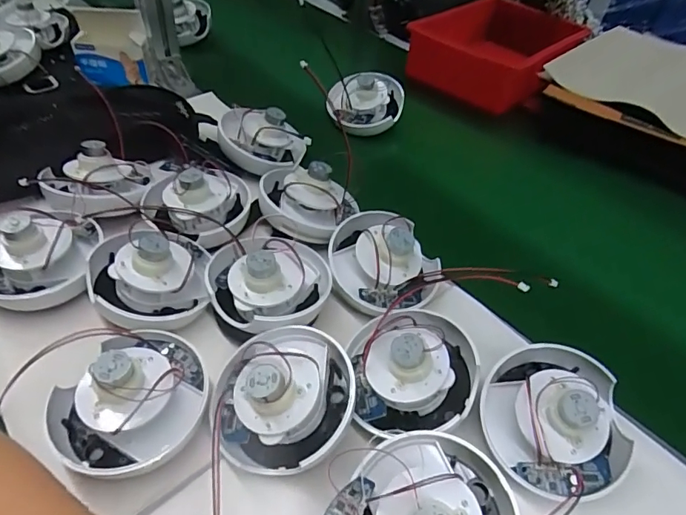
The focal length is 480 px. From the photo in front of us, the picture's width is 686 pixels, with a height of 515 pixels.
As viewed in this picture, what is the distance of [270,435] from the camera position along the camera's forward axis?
0.324 m

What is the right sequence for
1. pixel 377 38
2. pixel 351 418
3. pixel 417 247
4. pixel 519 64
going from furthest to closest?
pixel 377 38 > pixel 519 64 > pixel 417 247 > pixel 351 418

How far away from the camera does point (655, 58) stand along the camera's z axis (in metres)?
0.730

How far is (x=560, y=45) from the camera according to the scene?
27.97 inches

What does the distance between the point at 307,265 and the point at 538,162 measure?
42.8cm

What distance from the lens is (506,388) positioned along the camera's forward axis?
37.4 centimetres

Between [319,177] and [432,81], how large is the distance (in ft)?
1.269

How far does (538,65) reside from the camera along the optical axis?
68.8 cm

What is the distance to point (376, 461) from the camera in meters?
0.329

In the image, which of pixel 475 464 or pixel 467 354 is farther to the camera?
pixel 467 354

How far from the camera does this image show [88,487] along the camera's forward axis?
1.074ft

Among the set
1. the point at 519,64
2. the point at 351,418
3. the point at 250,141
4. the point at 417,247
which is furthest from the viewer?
the point at 519,64

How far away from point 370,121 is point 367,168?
9.7cm

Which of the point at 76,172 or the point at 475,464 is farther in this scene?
the point at 76,172

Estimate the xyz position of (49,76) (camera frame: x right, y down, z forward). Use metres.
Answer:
(-0.398, -0.246, 0.651)

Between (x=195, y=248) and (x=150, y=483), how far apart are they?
0.663ft

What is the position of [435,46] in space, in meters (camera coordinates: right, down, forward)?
(0.137, -0.311, 0.700)

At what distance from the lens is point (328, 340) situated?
1.231 ft

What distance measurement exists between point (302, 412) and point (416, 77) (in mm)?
609

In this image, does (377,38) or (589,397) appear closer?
(589,397)

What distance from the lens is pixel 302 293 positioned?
41.9 centimetres

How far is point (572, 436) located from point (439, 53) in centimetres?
57.5

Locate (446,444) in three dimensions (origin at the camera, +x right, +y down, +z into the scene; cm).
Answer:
(6.9, 12.5, 32.4)
